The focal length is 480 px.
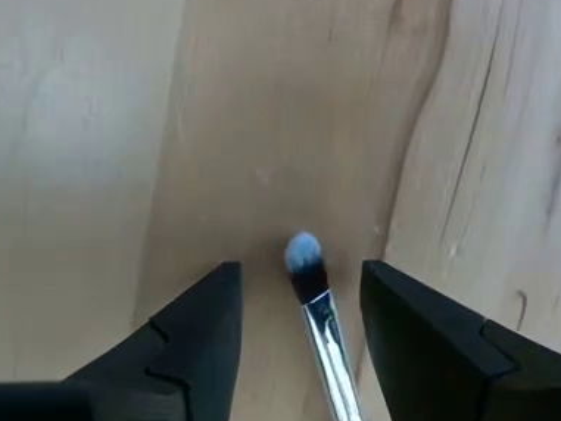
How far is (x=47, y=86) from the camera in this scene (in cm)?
9.3

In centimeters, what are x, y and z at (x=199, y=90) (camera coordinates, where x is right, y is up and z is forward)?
(-1.7, 2.5, 9.7)

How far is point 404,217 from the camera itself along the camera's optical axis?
0.110 meters

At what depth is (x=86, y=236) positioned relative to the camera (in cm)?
9.9

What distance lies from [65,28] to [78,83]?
11 mm

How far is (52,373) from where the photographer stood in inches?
4.07

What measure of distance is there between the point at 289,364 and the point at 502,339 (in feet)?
0.176

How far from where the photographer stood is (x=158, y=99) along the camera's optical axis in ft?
0.316

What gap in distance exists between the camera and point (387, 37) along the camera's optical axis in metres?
0.102

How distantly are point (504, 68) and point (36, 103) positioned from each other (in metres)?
0.100

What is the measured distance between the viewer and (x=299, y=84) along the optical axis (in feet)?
0.330

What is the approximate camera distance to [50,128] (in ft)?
0.309

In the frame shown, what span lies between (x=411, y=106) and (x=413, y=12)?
2.0cm

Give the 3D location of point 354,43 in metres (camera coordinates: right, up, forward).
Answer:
(0.015, 0.035, 0.101)

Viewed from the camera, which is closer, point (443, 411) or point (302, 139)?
point (443, 411)

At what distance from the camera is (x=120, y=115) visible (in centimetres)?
9.6

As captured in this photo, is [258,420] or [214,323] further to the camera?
[258,420]

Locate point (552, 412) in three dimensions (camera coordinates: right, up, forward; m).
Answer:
(0.028, -0.021, 0.050)

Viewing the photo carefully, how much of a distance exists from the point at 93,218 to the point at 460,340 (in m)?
0.073

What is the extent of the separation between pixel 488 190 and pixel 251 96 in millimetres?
59
